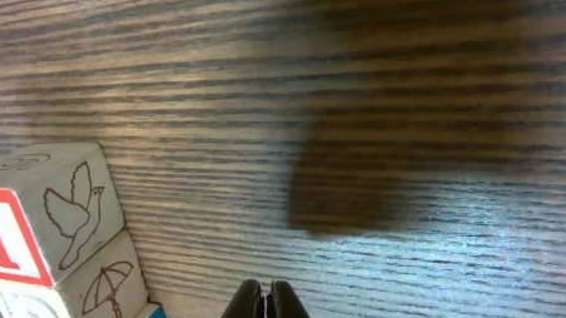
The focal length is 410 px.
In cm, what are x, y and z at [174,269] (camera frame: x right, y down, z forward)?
(-3.5, 3.6, 13.1)

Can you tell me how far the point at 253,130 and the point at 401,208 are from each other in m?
0.040

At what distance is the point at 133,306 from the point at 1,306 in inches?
1.49

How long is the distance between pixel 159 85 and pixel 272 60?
32 mm

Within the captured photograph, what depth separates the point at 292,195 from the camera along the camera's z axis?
105 mm

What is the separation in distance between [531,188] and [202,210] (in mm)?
81

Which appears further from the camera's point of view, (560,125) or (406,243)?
(406,243)

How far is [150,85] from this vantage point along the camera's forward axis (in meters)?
0.105

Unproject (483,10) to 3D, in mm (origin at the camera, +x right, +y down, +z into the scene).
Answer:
(37, -28, 76)

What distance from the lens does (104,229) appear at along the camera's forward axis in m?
0.119

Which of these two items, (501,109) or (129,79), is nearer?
(501,109)

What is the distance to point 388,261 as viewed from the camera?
0.344 feet

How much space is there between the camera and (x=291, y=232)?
0.362 ft

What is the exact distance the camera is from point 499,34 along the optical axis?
0.077 meters

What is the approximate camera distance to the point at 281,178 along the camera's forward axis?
0.104 meters

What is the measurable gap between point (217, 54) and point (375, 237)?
59 millimetres

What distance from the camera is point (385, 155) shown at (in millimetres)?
93

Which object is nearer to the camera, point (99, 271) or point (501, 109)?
point (501, 109)

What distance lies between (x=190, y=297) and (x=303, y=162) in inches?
2.61

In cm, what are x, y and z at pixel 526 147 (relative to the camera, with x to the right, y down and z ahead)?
(4.9, -0.2, 8.4)

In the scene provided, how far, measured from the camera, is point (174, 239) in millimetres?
125
